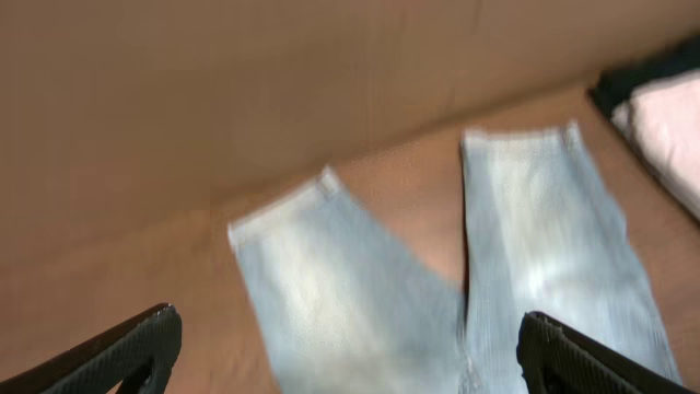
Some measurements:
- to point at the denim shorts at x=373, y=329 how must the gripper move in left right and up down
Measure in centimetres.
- Relative to where the gripper currently aims, the denim shorts lie 3.0 centimetres right and 29.5 centimetres down.
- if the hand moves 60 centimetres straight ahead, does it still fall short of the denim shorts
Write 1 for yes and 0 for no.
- 0
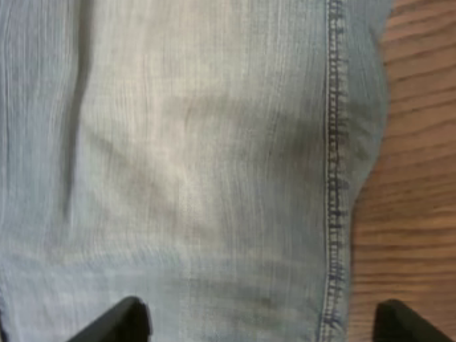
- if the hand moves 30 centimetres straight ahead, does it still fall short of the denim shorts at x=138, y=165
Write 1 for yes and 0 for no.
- 0
